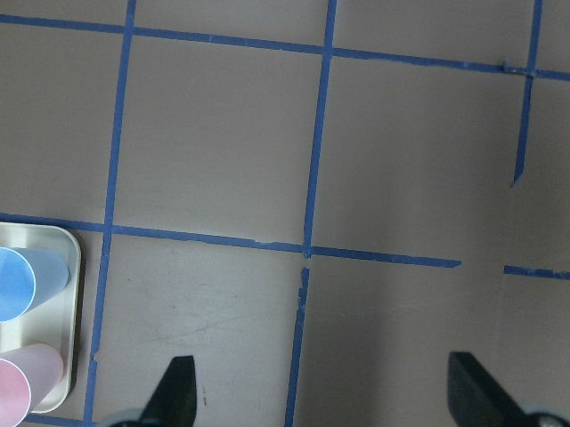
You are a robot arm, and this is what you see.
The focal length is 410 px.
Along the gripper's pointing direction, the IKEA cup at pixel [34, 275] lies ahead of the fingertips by 9.7 inches.
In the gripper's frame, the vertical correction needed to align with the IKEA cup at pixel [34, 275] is 1.2 inches down.
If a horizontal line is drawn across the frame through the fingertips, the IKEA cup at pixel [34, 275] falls above it.
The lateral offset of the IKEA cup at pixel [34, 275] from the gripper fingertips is 10.5 inches left.
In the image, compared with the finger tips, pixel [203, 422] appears lower.
